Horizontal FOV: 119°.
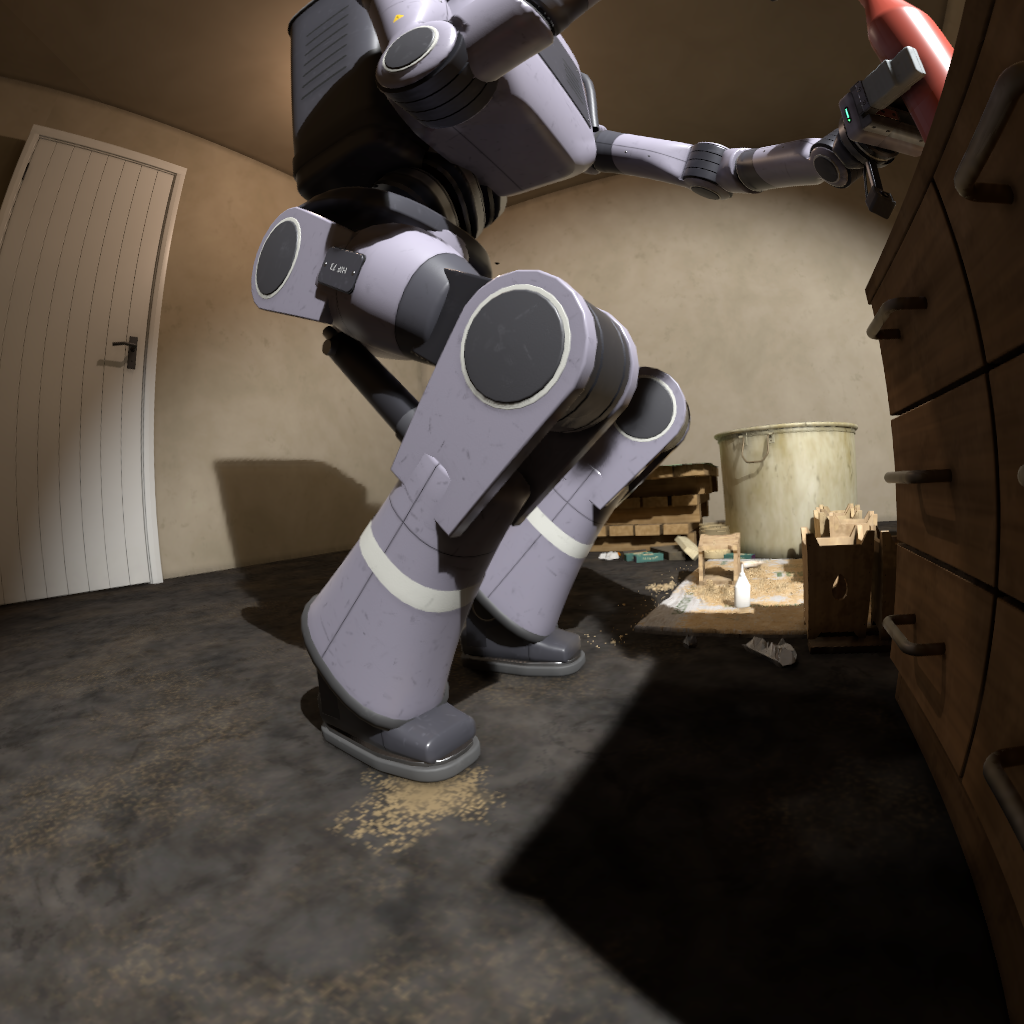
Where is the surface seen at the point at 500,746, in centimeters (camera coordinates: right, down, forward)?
(-1.2, 24.5, 47.7)

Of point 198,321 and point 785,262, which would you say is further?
point 785,262

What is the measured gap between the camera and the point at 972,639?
0.218 m

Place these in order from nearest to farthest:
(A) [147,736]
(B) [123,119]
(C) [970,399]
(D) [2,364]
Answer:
(C) [970,399] → (A) [147,736] → (D) [2,364] → (B) [123,119]

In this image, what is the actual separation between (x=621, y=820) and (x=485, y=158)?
29.79 inches

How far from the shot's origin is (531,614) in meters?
0.670

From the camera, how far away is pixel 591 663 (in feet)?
2.346

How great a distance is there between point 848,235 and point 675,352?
1.359 metres

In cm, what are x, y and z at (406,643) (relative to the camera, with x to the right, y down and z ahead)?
(-8.9, 11.1, 40.0)

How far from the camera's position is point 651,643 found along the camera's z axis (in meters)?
0.780

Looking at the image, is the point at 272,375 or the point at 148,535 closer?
the point at 148,535

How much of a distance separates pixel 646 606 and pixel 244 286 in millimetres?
2558

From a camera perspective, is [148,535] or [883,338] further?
[148,535]

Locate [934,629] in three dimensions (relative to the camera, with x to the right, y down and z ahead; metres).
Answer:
(0.347, 0.096, 0.293)

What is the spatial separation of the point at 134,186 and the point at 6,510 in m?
1.560

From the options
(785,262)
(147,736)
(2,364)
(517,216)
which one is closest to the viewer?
(147,736)

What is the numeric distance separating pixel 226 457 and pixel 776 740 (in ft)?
8.232

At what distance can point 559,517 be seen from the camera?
645 millimetres

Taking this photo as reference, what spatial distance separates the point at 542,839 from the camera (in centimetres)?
31.7

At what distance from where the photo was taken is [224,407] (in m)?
2.171

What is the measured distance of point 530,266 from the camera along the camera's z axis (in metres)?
3.117

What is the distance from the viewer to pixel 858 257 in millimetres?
2101

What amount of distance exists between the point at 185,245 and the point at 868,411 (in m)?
3.726
